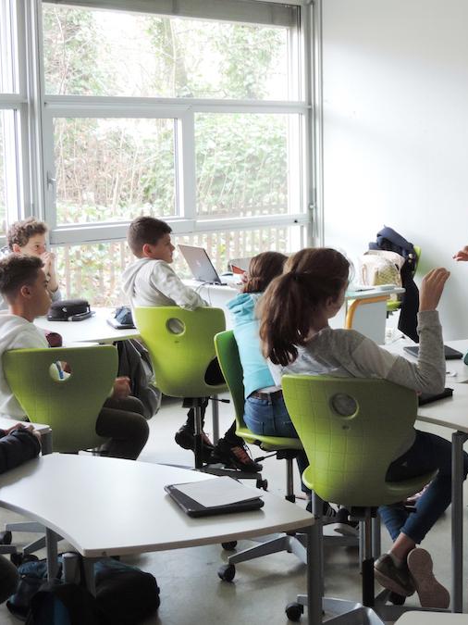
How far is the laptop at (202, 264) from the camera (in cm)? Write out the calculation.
Edges: (178, 245), (221, 284)
Actual size ≈ 33.2 cm
Size in pixels = √((221 - 178)² + (284 - 245)²) = 58 px
Focal length ≈ 1030 px
Distance = focal length · actual size / size in pixels = 1030 · 33.2 / 58 = 589.6 cm
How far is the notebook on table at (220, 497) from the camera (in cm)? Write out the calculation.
Edges: (173, 502), (260, 492)
Actual size ≈ 19.8 cm
Size in pixels = √((260 - 173)² + (502 - 492)²) = 88 px
Distance = focal length · actual size / size in pixels = 1030 · 19.8 / 88 = 231.8 cm
